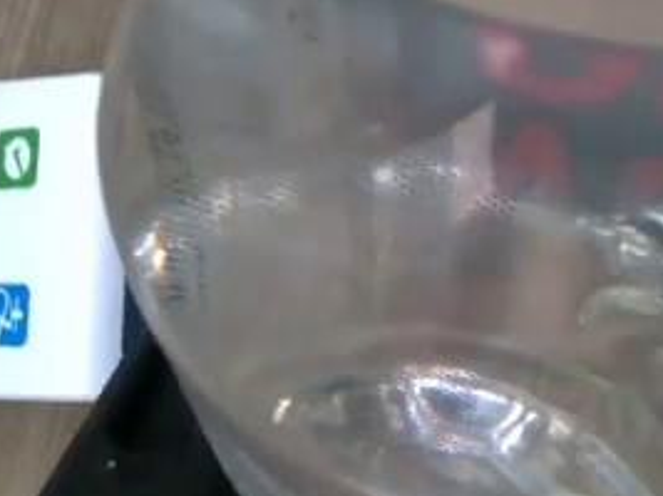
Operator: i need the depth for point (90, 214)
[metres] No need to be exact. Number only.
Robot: 0.23
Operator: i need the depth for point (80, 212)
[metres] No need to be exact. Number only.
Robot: 0.23
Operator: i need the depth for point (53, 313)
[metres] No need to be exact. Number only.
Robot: 0.23
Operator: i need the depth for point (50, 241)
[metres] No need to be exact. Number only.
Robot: 0.23
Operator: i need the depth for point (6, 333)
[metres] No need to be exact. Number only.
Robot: 0.23
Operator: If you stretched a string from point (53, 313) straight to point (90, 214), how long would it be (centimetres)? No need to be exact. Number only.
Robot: 3
